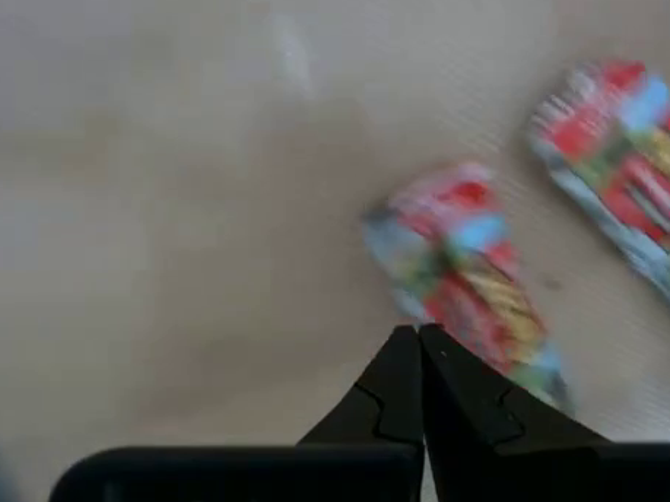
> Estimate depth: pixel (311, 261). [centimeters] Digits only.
14.7
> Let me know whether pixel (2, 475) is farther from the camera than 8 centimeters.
yes
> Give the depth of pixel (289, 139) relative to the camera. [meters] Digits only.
0.139
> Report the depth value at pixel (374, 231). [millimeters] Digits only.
136
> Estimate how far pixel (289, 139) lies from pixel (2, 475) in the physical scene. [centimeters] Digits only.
14.0
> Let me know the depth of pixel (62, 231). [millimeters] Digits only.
141
